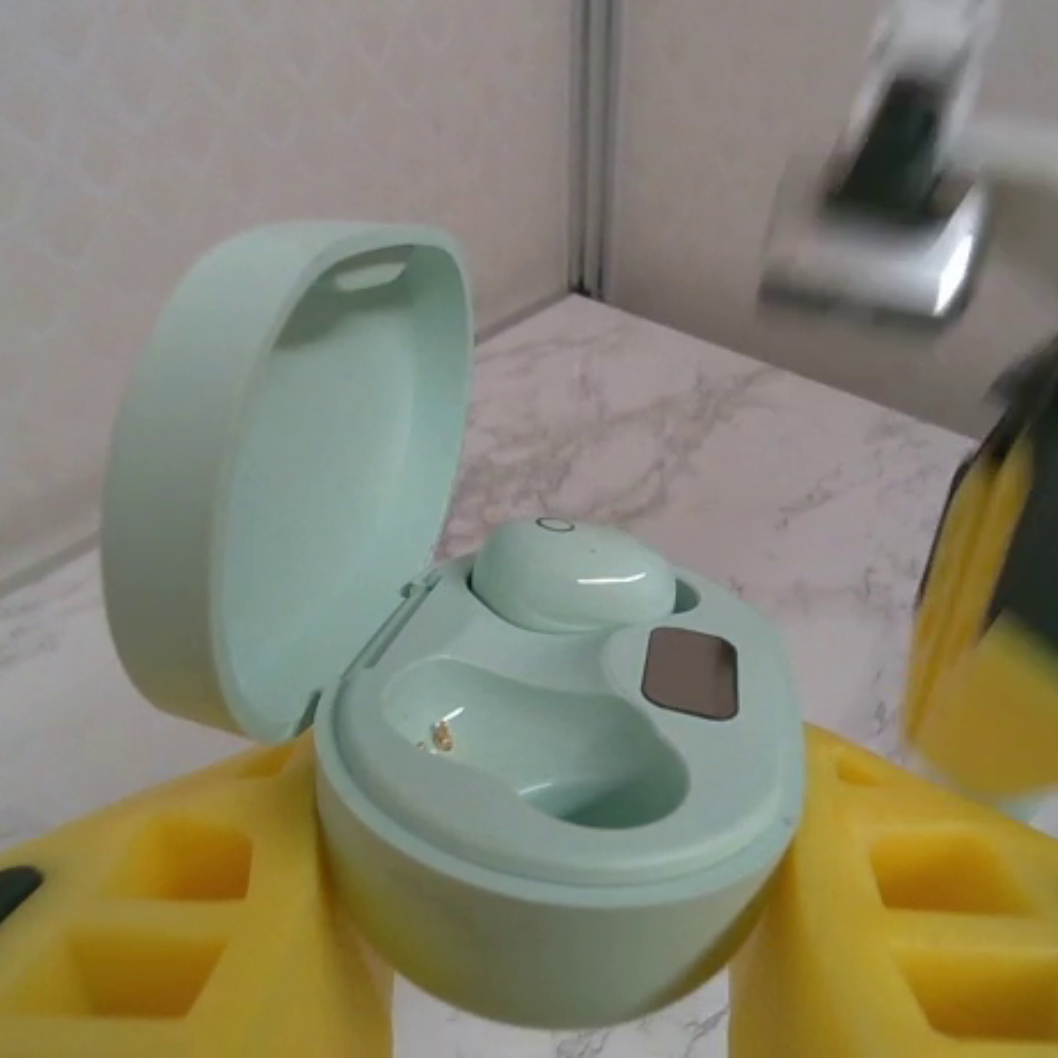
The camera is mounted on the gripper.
### To get to the mint charging case at x=502, y=885, does the mint green earbud need to travel up or down in the frame?
down

### The mint green earbud is fixed in place. Closer to the camera or farther from it: which way does the mint charging case at x=502, y=885 have to go to reach it?
farther

